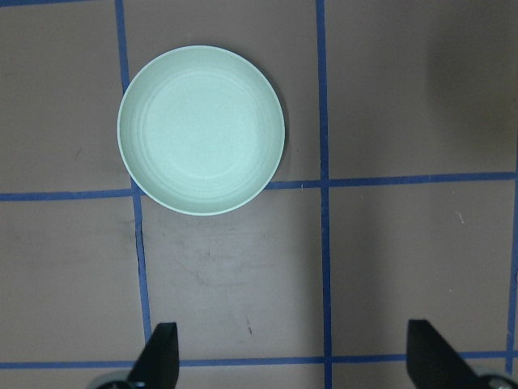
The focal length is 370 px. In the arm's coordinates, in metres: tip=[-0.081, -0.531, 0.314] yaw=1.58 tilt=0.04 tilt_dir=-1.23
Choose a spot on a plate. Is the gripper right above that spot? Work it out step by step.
Plate: at (200, 123)
Where the gripper would land: (279, 211)
Gap right in the image ≈ -0.098 m
Gap up in the image ≈ 0.111 m
Image right, in the arm's axes = (cos(yaw), sin(yaw)) = (cos(1.58), sin(1.58)) = (-0.009, 1.000)
Image up, in the arm's axes = (-sin(yaw), cos(yaw)) = (-1.000, -0.009)
Move = gap right · image right + gap up · image up = -0.098 · (-0.009, 1.000) + 0.111 · (-1.000, -0.009) = (-0.110, -0.099) m
New position = tip + move = (-0.081, -0.531) + (-0.110, -0.099) = (-0.191, -0.630) m
Length of the move = √((-0.110)² + (-0.099)²) = 0.148 m
Lined up (within 0.02 m)? 0.148 ≥ 0.02, so no
